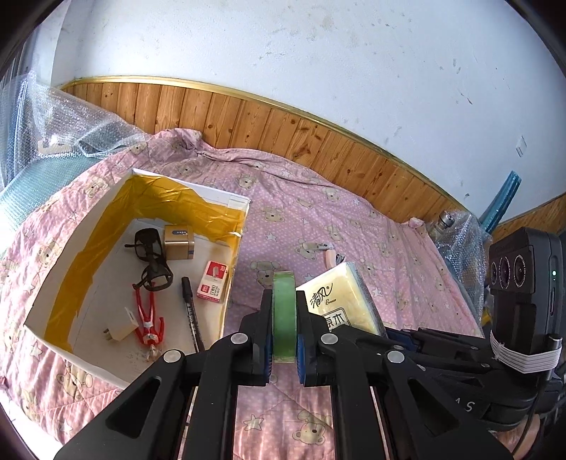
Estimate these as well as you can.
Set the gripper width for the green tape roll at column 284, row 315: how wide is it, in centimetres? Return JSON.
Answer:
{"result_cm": 1.1}
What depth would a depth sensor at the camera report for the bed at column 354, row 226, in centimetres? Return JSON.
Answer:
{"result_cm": 65.0}
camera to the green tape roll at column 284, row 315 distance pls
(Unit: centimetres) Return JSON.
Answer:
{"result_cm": 9.2}
